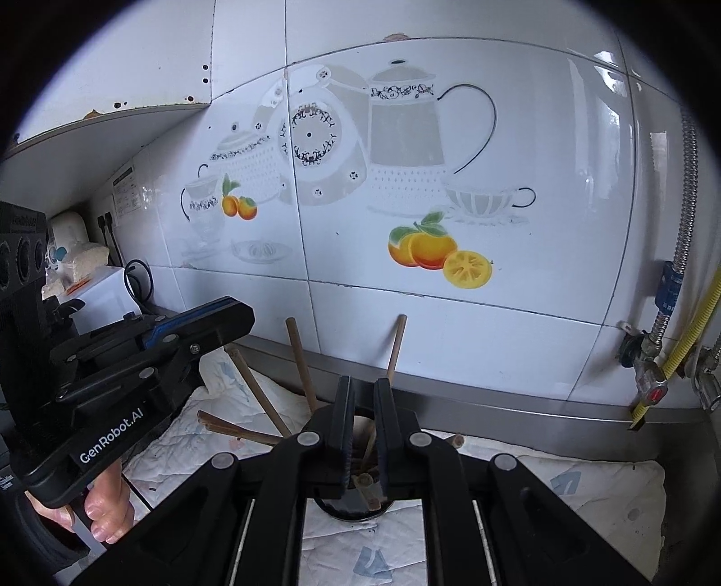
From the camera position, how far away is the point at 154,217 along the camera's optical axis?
1.275ft

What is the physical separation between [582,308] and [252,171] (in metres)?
0.377

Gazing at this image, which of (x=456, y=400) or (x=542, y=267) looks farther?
(x=456, y=400)

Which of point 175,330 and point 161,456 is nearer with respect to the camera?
point 175,330

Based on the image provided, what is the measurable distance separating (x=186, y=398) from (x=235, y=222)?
1.121 ft

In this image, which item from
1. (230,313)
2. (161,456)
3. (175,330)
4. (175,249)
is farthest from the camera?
(175,249)

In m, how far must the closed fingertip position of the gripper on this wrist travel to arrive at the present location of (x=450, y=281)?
0.160

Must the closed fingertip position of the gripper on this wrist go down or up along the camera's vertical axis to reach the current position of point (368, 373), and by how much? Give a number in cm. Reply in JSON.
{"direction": "down", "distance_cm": 3.9}

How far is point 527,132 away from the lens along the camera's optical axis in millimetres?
156

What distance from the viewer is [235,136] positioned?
0.828 ft

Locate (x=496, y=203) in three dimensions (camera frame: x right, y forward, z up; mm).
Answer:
(112, 198, 89)

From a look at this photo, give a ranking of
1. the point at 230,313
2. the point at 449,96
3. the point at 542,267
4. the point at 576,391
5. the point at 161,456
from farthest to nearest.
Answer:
the point at 161,456 > the point at 576,391 > the point at 542,267 > the point at 449,96 > the point at 230,313

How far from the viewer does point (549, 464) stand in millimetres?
249

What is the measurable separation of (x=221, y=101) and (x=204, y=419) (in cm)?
34.8

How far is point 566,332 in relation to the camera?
0.726 ft

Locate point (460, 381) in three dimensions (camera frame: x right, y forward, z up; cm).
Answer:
(11.6, 30.2, -8.1)

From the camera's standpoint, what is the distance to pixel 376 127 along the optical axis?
20.3 centimetres

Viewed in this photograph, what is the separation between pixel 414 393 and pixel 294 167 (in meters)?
0.279

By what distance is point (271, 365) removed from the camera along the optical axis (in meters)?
0.387

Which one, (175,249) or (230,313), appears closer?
(230,313)

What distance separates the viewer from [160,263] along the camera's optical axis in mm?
450

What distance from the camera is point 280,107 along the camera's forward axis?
0.717 ft

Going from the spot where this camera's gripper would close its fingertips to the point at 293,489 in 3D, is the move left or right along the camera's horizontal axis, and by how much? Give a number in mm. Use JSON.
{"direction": "left", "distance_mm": 18}

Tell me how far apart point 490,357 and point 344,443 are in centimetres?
23.7

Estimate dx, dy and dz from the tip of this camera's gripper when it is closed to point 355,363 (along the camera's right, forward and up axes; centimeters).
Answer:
(-0.9, 22.1, -3.0)

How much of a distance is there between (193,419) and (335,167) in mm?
446

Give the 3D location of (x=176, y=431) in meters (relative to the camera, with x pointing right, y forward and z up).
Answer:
(-0.317, 0.364, -0.205)
